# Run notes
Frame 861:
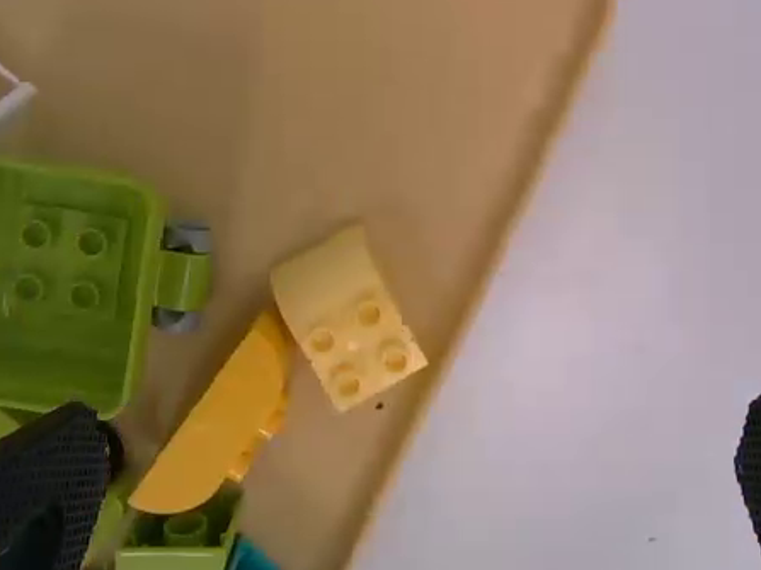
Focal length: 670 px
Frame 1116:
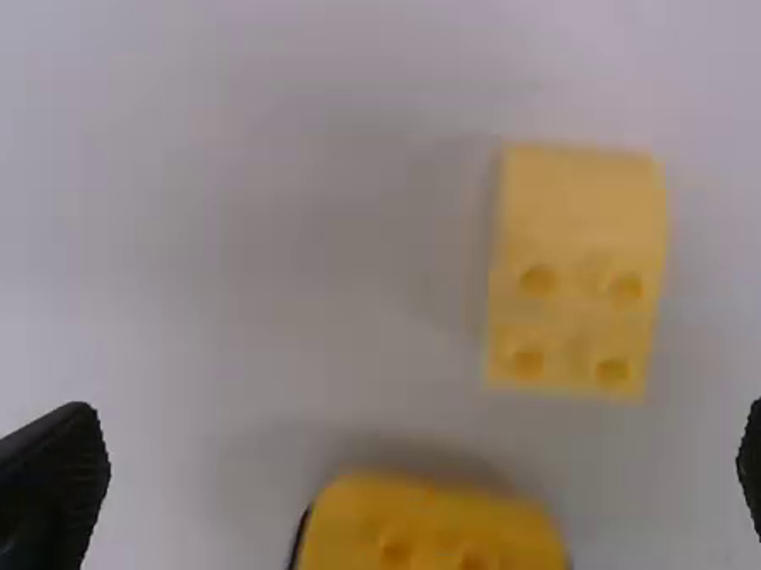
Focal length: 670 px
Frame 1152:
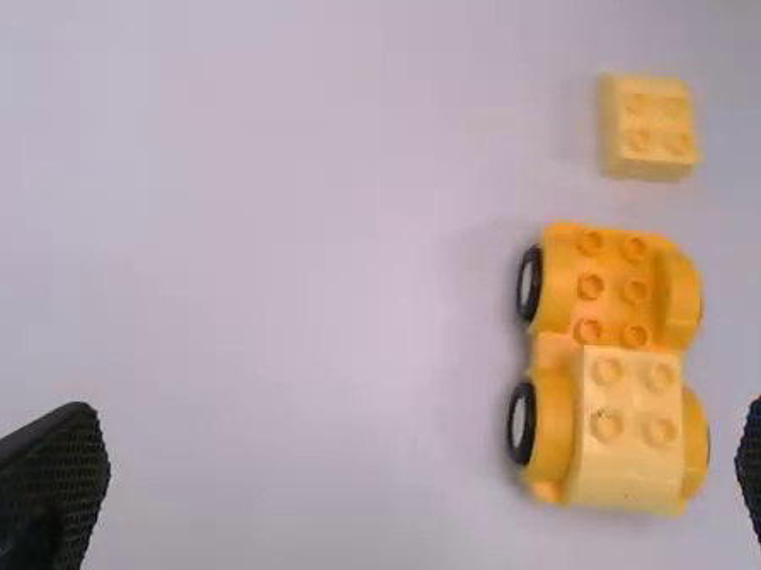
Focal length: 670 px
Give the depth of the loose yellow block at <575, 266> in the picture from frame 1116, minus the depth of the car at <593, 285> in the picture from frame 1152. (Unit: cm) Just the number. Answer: -9.4
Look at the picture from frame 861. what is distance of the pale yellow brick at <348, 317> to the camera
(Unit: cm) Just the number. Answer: 20.3
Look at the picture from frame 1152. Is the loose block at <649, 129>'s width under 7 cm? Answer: yes
